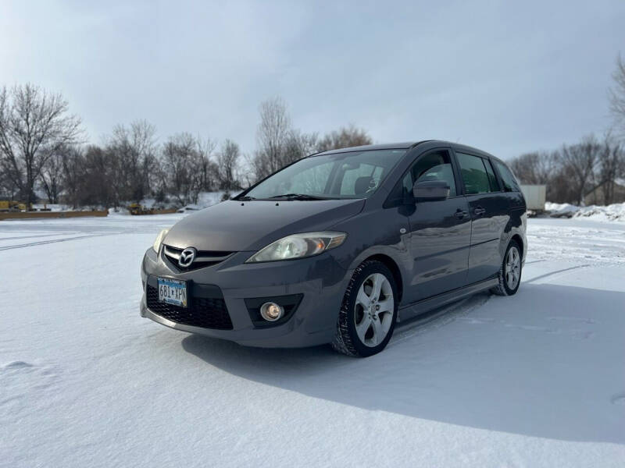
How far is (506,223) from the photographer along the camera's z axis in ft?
16.5

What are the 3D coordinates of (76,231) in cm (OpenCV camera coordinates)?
(-790, -9, 1517)

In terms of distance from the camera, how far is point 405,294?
3463mm

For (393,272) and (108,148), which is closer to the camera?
(393,272)

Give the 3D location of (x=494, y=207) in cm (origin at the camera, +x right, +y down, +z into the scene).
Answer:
(193, -28, 478)

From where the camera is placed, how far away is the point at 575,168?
72.1 metres

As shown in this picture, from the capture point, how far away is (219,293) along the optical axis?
2.78m

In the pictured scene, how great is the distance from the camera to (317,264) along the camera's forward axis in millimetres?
2797

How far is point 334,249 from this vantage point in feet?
9.51

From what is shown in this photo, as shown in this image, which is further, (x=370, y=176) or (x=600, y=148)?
(x=600, y=148)

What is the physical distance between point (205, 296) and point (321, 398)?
938mm

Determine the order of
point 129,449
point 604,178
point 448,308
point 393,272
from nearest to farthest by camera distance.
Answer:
point 129,449 → point 393,272 → point 448,308 → point 604,178

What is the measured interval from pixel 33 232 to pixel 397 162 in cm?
1468

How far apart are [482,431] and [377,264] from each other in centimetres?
131

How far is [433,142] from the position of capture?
421cm

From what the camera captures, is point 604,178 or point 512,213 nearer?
point 512,213

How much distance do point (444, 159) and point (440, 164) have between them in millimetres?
117

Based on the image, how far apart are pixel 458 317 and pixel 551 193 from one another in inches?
3128

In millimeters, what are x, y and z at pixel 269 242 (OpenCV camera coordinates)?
(-274, 52, 2859)

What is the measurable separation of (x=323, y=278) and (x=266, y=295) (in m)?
0.37

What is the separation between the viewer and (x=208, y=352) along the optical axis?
3.24 meters

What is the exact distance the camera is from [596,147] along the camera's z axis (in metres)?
70.4

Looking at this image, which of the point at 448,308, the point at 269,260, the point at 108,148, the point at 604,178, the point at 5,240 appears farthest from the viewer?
the point at 604,178
